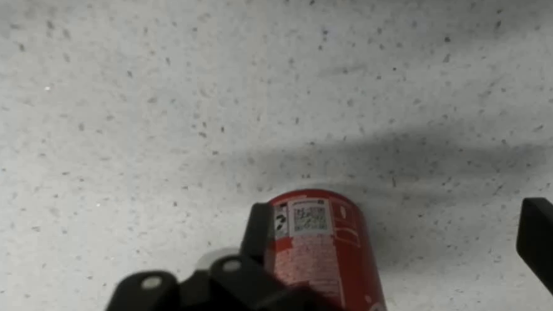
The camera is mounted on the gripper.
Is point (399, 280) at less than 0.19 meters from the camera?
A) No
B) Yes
A

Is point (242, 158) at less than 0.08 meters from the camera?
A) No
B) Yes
A

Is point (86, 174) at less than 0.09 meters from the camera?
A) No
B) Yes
A

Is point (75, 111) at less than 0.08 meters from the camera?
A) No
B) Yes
A

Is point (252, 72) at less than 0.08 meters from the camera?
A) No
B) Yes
A

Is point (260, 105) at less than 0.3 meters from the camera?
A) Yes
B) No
A

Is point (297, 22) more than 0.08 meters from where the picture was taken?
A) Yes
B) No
A

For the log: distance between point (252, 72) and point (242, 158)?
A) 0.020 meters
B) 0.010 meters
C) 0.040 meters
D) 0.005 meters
C

